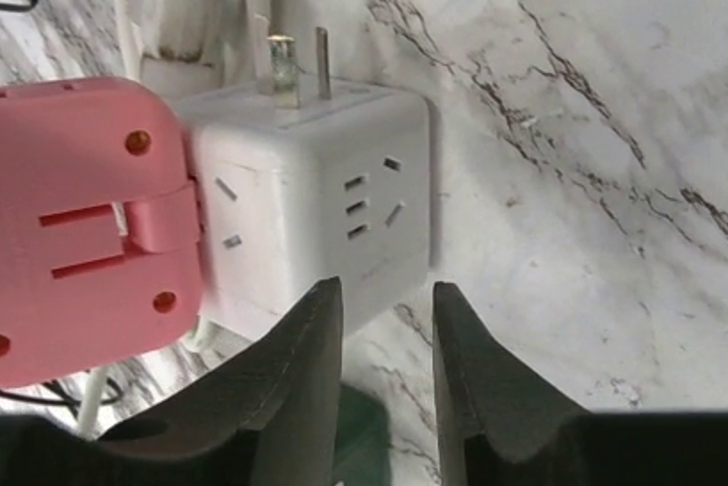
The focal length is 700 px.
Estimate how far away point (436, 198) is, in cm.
20.0
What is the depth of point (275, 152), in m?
0.151
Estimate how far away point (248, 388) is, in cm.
8.8
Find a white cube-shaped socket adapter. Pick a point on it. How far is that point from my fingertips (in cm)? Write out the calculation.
Where the fingertips would meet: at (387, 298), depth ≈ 14.9 cm
White cube-shaped socket adapter: at (315, 187), depth ≈ 15.4 cm
Forward = object depth − fingertip depth = 15.4 − 14.9 = 0.5 cm
Right of the fingertips ≈ -1.6 cm
Down from the fingertips ≈ -2.4 cm
Distance = √(forward² + right² + down²) = √(0.5² + (-1.6)² + (-2.4)²) = 2.9 cm
